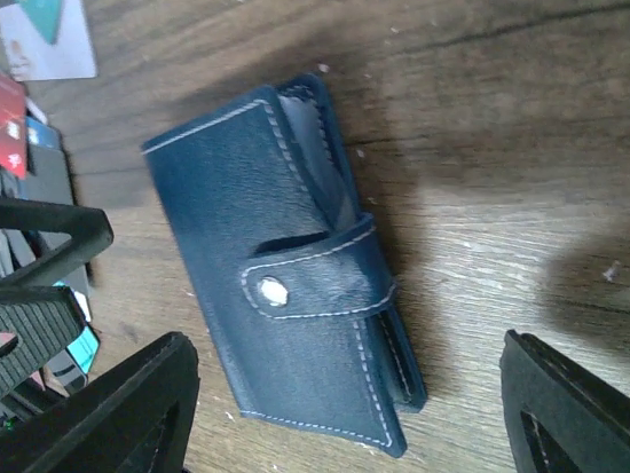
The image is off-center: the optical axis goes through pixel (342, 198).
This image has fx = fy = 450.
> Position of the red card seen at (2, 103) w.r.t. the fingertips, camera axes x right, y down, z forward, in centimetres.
(-19.0, -8.7, 15.1)
